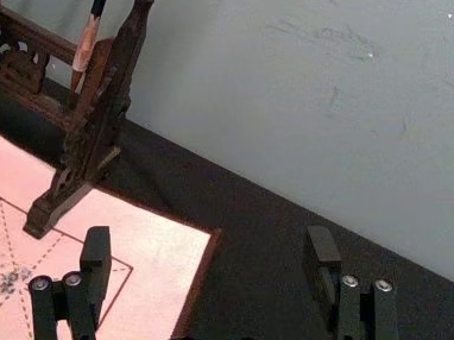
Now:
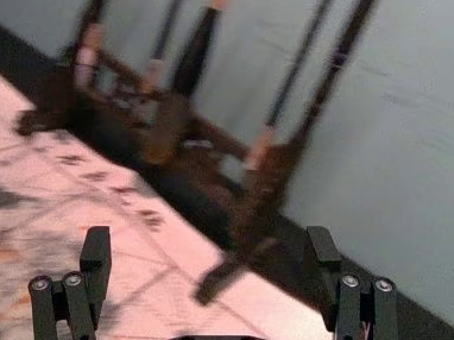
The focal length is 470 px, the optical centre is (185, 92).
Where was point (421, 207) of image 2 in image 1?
[269, 95]
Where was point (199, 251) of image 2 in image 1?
[27, 175]
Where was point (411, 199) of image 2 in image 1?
[259, 88]
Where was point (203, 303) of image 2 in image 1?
[38, 236]
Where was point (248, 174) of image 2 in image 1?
[77, 76]
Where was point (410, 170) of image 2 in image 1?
[257, 58]
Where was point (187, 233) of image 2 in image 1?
[14, 157]
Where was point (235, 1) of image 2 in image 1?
out of view
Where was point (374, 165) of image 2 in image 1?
[221, 57]
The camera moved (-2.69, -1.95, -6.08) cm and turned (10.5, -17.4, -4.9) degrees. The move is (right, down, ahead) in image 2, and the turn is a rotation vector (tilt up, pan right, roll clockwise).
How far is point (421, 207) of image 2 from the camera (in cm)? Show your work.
Match in image 1: (269, 95)
Lens distortion: small
Corrected for the turn = (269, 95) rotated by (-10.5, 17.4, 4.9) degrees = (429, 203)
Disparity in x = 429 - 421 = 8 px, too small to triangulate
Depth by eye ≈ 42.0 cm
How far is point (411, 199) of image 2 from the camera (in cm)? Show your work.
Match in image 1: (259, 88)
Lens distortion: small
Corrected for the turn = (259, 88) rotated by (-10.5, 17.4, 4.9) degrees = (417, 194)
Disparity in x = 417 - 411 = 6 px, too small to triangulate
Depth by eye ≈ 42.4 cm
